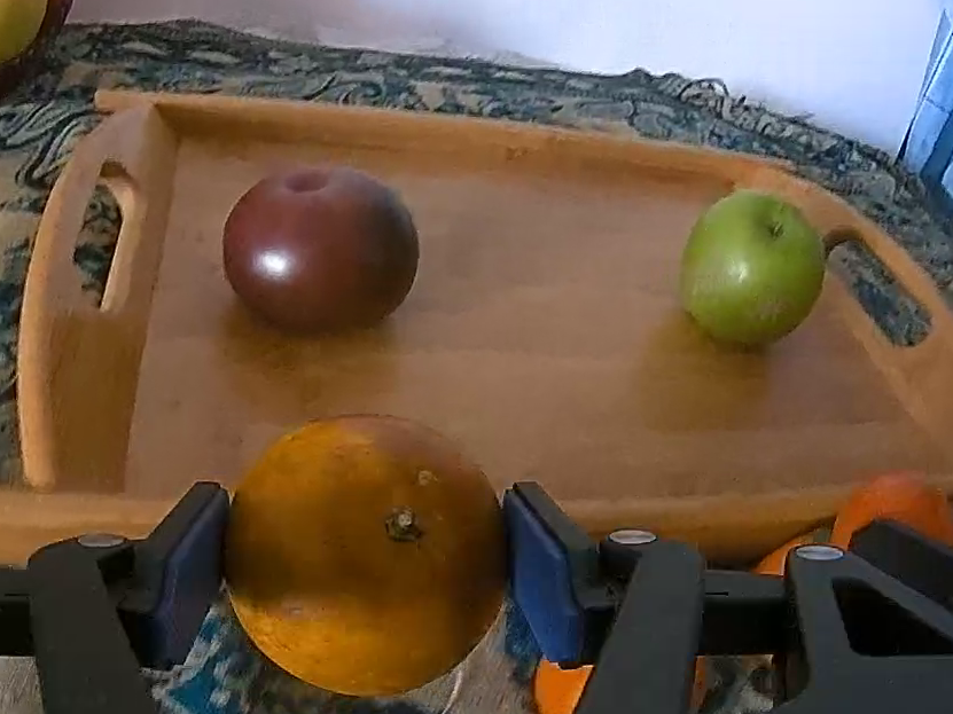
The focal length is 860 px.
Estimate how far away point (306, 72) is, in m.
0.536
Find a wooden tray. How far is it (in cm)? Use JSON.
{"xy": [544, 343], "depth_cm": 30.8}
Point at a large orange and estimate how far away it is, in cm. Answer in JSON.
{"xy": [365, 561], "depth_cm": 12.4}
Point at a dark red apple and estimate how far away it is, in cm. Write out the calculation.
Position in the image: (320, 245)
Edges: (223, 249), (418, 249)
Span in the image = 418 - 223 = 195 px
Physical span ~ 6.5 cm
Distance = focal length * physical span / span in the image = 860 * 6.5 / 195 = 28.7 cm
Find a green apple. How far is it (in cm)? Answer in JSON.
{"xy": [754, 260], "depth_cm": 29.4}
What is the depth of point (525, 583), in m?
0.122
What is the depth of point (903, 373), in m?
0.314
